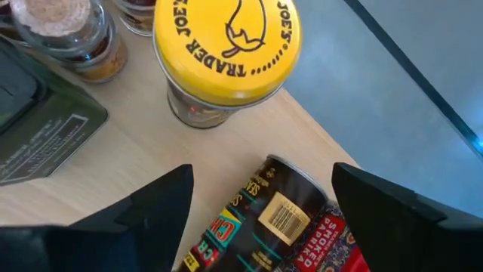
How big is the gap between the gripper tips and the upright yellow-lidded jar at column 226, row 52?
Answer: 58 mm
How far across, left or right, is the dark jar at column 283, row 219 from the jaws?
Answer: 14 mm right
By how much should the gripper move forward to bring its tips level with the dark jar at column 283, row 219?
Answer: 22 mm
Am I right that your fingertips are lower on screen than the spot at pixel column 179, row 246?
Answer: no
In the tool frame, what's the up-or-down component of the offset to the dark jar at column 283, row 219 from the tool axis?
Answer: 41 mm down
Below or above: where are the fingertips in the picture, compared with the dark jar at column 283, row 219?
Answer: above
